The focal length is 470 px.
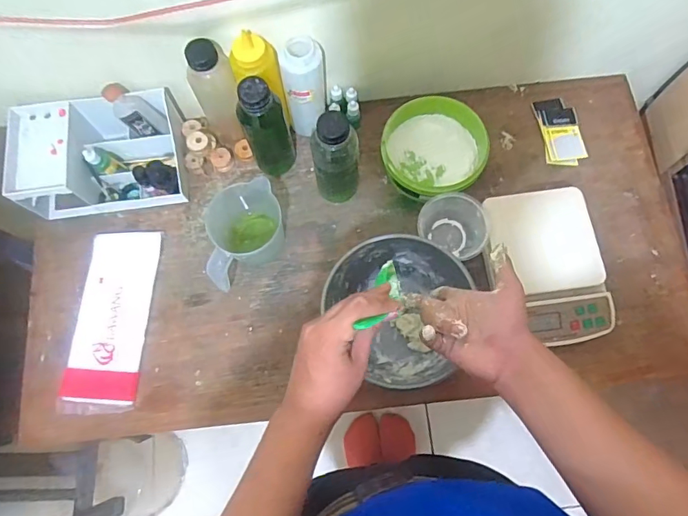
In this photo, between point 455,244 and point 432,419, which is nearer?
point 455,244

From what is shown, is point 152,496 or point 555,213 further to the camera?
point 152,496

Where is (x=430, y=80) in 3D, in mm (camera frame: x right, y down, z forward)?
(149, -305, 808)

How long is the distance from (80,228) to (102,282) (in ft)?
0.337

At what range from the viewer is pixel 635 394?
3.100 feet

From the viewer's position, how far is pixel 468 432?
4.133ft

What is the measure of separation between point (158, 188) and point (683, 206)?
870 millimetres

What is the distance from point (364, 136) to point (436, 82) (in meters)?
0.161

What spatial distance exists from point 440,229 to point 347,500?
41.8 centimetres

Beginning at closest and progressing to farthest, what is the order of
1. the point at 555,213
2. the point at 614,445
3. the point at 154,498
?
the point at 614,445
the point at 555,213
the point at 154,498

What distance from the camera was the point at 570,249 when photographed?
668 mm

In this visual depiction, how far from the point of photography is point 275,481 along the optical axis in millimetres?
403

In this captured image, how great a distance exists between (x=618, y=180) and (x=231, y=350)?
652mm

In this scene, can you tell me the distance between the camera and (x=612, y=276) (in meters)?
0.676

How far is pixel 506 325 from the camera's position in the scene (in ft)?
1.510

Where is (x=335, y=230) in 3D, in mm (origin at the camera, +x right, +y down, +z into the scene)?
(-14, -43, 735)

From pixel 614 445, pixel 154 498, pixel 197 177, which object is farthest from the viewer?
pixel 154 498

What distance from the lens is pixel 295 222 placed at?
73.8cm

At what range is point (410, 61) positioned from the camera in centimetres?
78.7

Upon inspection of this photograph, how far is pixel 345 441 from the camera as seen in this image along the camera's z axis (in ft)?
4.227

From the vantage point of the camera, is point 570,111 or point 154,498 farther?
point 154,498

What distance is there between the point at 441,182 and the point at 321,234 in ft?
0.691

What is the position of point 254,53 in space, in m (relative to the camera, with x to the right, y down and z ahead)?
(-0.117, -0.268, 0.615)
